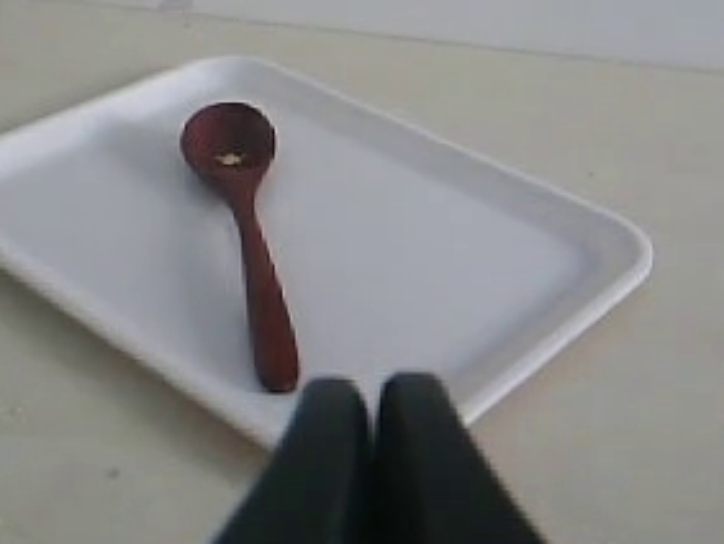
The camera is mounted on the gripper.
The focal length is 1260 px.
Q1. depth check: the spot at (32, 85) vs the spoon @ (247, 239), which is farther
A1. the spot at (32, 85)

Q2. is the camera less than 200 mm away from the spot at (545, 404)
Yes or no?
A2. no

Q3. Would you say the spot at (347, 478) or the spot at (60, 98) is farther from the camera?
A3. the spot at (60, 98)

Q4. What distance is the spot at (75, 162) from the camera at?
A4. approx. 559 mm

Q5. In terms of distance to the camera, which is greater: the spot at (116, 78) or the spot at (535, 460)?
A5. the spot at (116, 78)

